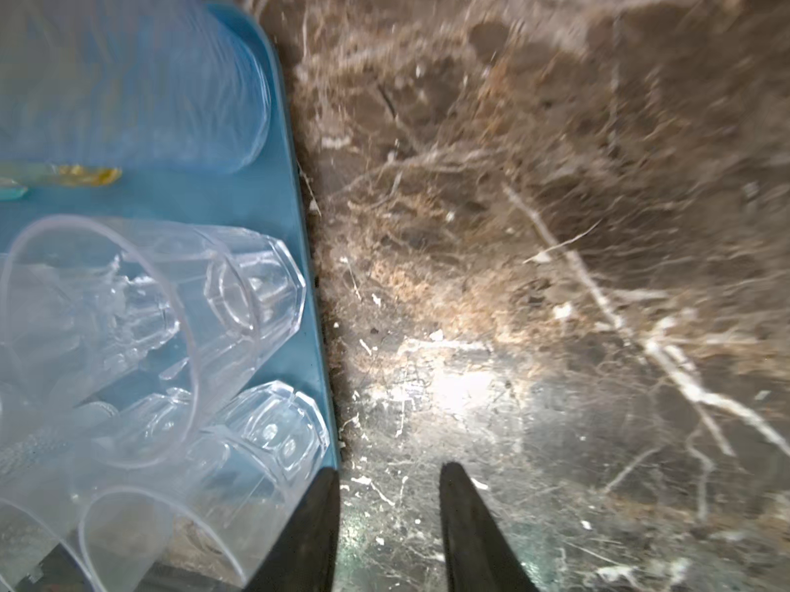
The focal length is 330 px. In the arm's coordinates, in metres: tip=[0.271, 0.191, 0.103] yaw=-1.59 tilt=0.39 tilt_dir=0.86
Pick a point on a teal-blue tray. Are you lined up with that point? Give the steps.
Teal-blue tray: at (254, 198)
Spot straight below the gripper: (438, 354)
Gap right in the picture ≈ -0.101 m
Gap up in the picture ≈ 0.077 m
Picture right, in the arm's axes = (cos(yaw), sin(yaw)) = (cos(-1.59), sin(-1.59)) = (-0.019, -1.000)
Picture up, in the arm's axes = (-sin(yaw), cos(yaw)) = (1.000, -0.019)
Move = gap right · picture right + gap up · picture up = -0.101 · (-0.019, -1.000) + 0.077 · (1.000, -0.019) = (0.079, 0.100) m
Goal = tip + move = (0.271, 0.191) + (0.079, 0.100) = (0.350, 0.291) m
Length of the move = √(0.079² + 0.100²) = 0.127 m
Lined up (within 0.02 m)? 0.127 ≥ 0.02, so no
